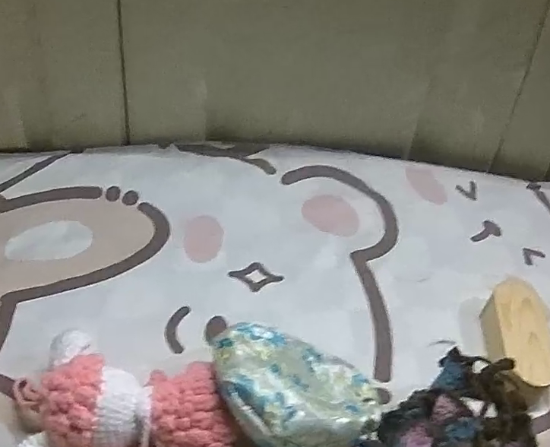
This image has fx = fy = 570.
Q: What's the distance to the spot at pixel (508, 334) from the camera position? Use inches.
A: 13.9 in
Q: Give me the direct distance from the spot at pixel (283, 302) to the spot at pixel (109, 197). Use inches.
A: 6.4 in
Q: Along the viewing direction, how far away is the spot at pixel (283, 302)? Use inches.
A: 14.8 in
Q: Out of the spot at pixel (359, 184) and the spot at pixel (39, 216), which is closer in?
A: the spot at pixel (39, 216)
